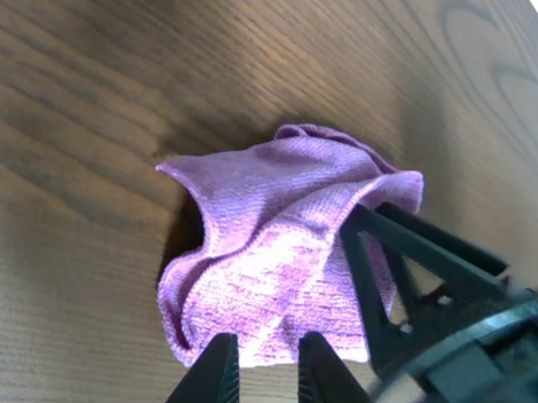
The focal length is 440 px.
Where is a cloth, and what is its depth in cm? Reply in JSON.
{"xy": [259, 286], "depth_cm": 22.5}
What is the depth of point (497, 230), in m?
0.46
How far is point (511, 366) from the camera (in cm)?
17.0
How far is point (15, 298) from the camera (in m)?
0.18
